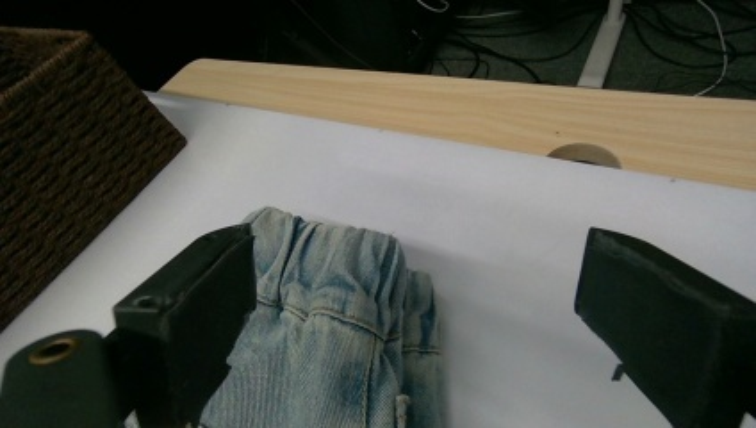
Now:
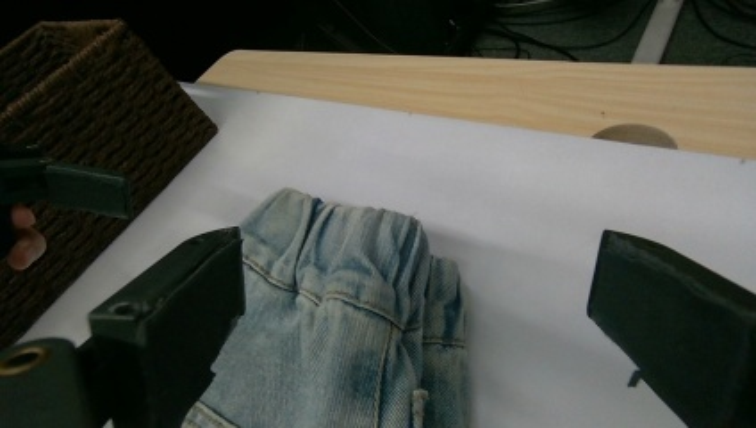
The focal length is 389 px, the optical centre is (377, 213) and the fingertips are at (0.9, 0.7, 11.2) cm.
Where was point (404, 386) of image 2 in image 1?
[388, 393]
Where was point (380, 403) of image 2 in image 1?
[367, 410]
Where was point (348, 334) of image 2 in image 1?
[336, 347]
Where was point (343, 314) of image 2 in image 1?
[330, 329]
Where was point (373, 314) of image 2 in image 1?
[358, 328]
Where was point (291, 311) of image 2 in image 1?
[276, 325]
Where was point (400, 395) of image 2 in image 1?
[384, 400]
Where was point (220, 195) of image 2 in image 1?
[192, 210]
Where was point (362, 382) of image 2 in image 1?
[350, 391]
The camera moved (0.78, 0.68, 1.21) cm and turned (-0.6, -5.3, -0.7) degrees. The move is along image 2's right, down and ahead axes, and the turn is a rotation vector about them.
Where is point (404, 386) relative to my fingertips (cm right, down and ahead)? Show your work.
In image 1: (388, 393)
Lens distortion: small
With the camera's turn undone = (388, 393) rotated by (0.6, 5.3, 0.7) degrees = (422, 390)
Parallax in x = 422 - 404 = 18 px
Pixels from centre = 422 - 377 = 45 px
Depth = (focal length * move right - pixels from centre * move ahead) / parallax = (389 * 0.78 - 45 * 1.21) / 18 = (303.42 - 54.45) / 18 = 248.97 / 18 = 13.8 cm
Right of the camera = (x - centre x) * depth / focal length = (404 - 377) * 13.8 / 389 = 1.0 cm
Down from the camera = (y - centre y) * depth / focal length = (386 - 213) * 13.8 / 389 = 6.1 cm
Offset = (right, down, depth) - fingertips = (1.0, 6.1, 13.8) - (0.9, 0.7, 11.2) = (0.1, 5.4, 2.6) cm
Would the fingertips close on that exact spot? no
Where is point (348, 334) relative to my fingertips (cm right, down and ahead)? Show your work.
In image 1: (336, 347)
Lens distortion: small
With the camera's turn undone = (336, 347) rotated by (0.6, 5.3, 0.7) degrees = (371, 341)
Parallax in x = 371 - 348 = 23 px
Pixels from centre = 371 - 377 = -6 px
Depth = (focal length * move right - pixels from centre * move ahead) / parallax = (389 * 0.78 - (-6) * 1.21) / 23 = (303.42 - (-7.26)) / 23 = 310.68 / 23 = 13.5 cm
Right of the camera = (x - centre x) * depth / focal length = (348 - 377) * 13.5 / 389 = -1.0 cm
Down from the camera = (y - centre y) * depth / focal length = (334 - 213) * 13.5 / 389 = 4.2 cm
Offset = (right, down, depth) - fingertips = (-1.0, 4.2, 13.5) - (0.9, 0.7, 11.2) = (-1.9, 3.5, 2.3) cm
Would the fingertips close on that exact spot? no
